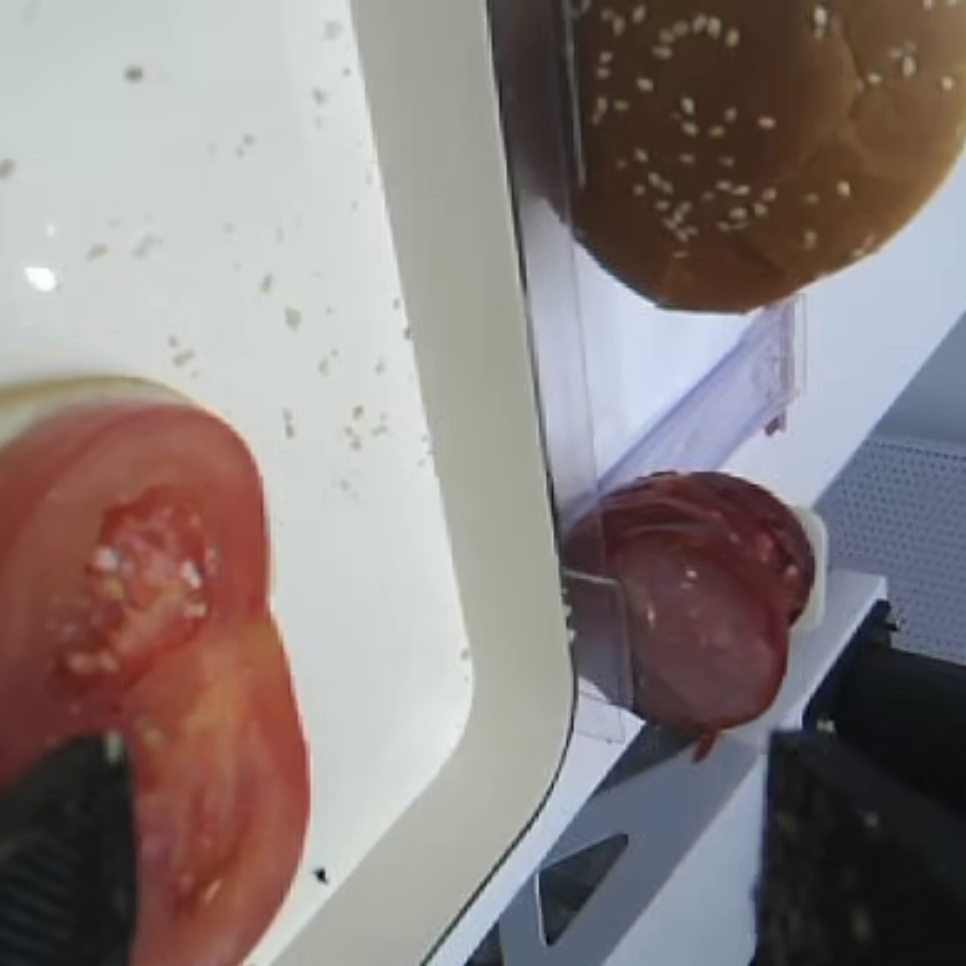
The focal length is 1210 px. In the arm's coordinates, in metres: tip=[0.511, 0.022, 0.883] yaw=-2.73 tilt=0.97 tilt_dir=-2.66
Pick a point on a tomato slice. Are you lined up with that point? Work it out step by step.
Tomato slice: pixel (115, 671)
Going straight down, the gripper lands at: (32, 671)
Error right in the image: about 0.013 m
Error up in the image: about -0.006 m
Image right, in the arm's axes = (cos(yaw), sin(yaw)) = (cos(-2.73), sin(-2.73)) = (-0.916, -0.400)
Image up, in the arm's axes = (-sin(yaw), cos(yaw)) = (0.400, -0.916)
Move = error right * image right + error up * image up = 0.013 * (-0.916, -0.400) + (-0.006) * (0.400, -0.916) = (-0.014, 0.000) m
Goal = tip + move = (0.511, 0.022) + (-0.014, 0.000) = (0.497, 0.022) m
Distance to move = sqrt((-0.014)^2 + 0.000^2) = 0.014 m
Lined up (within 0.02 m)? 0.014 < 0.02, so yes
